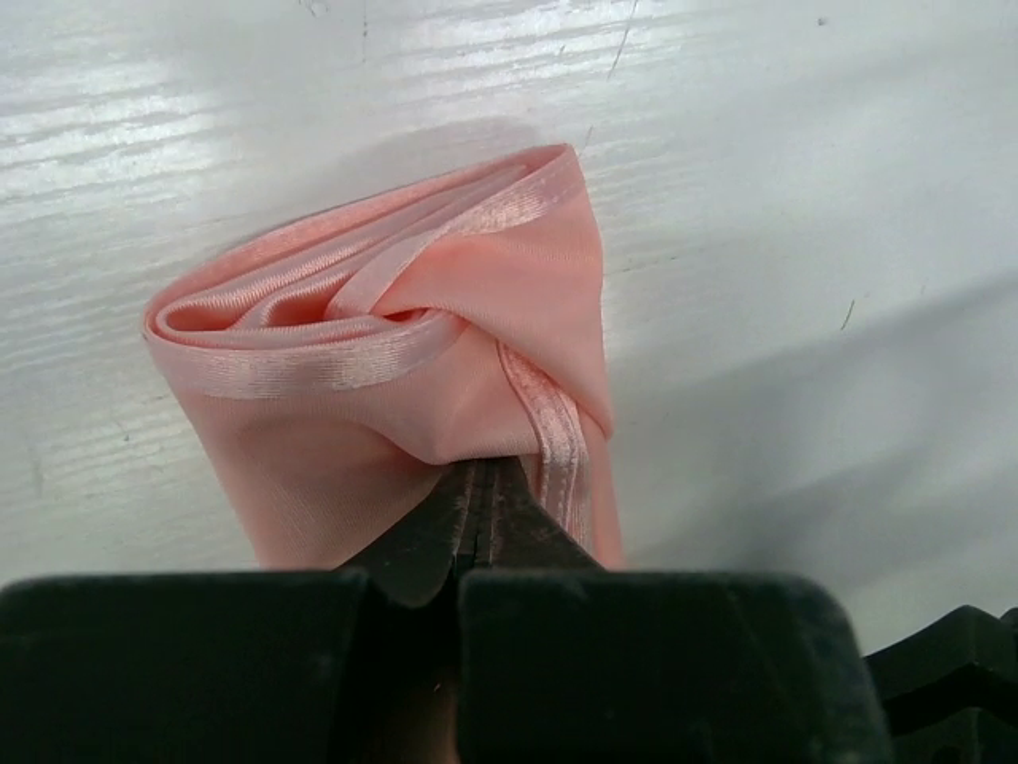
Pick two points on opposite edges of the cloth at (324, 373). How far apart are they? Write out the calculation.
Actual span ≈ 9.5 cm
Edge pixels: (169, 384), (603, 354)
Span in the image = √((603 - 169)² + (384 - 354)²) = 435 px
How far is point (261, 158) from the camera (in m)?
0.117
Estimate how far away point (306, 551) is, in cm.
15.0
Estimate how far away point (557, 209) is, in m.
0.135
